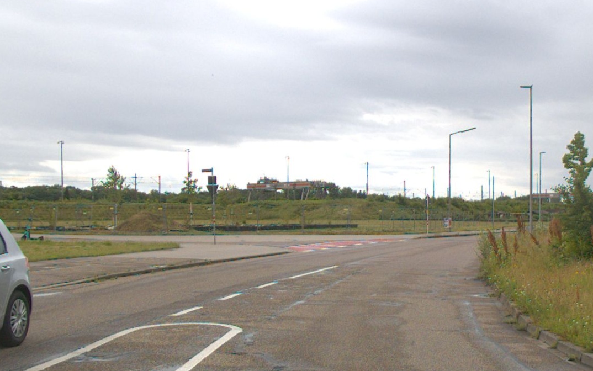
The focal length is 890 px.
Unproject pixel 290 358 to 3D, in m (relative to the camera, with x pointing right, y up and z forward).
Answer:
(-0.06, -1.69, 9.08)

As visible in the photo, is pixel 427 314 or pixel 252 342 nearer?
pixel 252 342

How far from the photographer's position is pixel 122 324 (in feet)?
37.9

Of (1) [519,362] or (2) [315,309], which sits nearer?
(1) [519,362]

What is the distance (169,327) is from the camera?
1158cm

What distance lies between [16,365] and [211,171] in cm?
3869

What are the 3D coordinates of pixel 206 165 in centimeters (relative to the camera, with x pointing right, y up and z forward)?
(-471, 97, 4744)

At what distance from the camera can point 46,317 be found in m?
11.0

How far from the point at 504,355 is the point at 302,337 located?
2.47 meters

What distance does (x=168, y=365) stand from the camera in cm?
880

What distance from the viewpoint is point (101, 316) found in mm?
12816

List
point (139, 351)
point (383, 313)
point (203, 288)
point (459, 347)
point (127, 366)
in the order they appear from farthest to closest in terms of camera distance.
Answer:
point (203, 288) > point (383, 313) > point (459, 347) > point (139, 351) > point (127, 366)

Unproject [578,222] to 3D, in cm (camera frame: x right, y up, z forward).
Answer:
(721, -90, 2239)

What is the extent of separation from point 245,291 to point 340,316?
4149 millimetres

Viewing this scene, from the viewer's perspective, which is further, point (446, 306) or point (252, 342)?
point (446, 306)

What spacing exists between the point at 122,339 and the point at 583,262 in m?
12.8

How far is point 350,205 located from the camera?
2645 inches

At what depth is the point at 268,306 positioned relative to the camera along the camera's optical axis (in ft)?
47.3

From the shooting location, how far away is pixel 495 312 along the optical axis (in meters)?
14.1

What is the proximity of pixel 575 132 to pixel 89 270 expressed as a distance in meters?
30.5

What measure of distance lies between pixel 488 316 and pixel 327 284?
5.90 m

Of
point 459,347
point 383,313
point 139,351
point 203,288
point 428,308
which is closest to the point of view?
point 139,351

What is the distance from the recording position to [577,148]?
147ft
